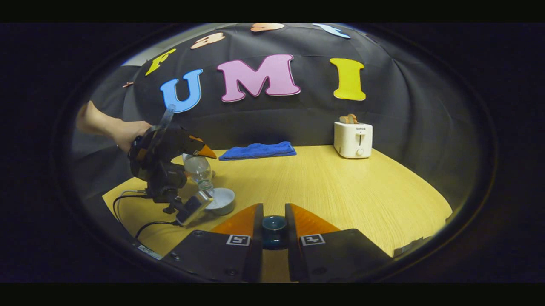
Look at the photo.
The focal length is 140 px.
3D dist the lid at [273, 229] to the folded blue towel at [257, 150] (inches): 23.3
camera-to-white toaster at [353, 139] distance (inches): 17.5
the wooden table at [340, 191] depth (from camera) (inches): 11.9
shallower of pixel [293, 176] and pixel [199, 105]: pixel [293, 176]
